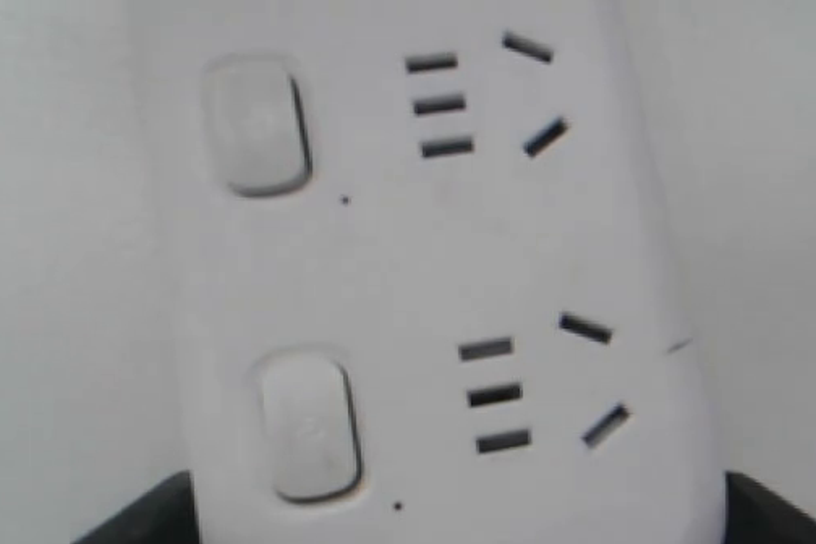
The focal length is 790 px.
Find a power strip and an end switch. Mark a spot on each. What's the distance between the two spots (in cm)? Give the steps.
Power strip: pixel (459, 324), depth ≈ 10.7 cm
End switch: pixel (311, 426), depth ≈ 10.2 cm
Offset across the image ≈ 2.3 cm
Depth offset = 10.7 − 10.2 = 0.5 cm
Distance = √(offset across the image² + depth offset²) = √(2.3² + 0.5²) = 2.4 cm
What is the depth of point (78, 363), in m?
0.134
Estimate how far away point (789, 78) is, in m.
0.155
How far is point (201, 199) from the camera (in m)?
0.106
